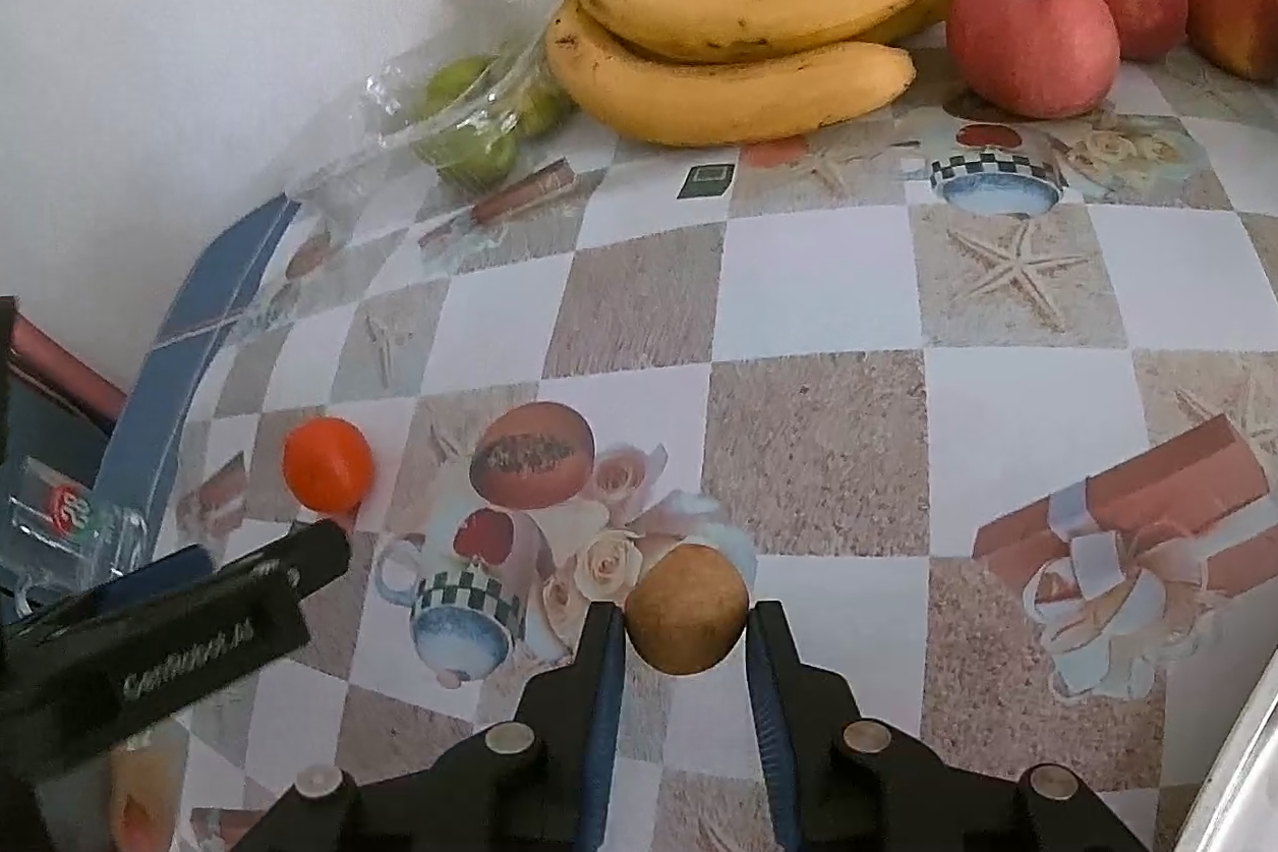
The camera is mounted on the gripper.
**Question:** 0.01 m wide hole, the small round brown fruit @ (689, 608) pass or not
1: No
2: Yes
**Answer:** 1: No

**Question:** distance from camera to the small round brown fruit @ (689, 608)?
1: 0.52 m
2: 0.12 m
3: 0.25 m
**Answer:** 2: 0.12 m

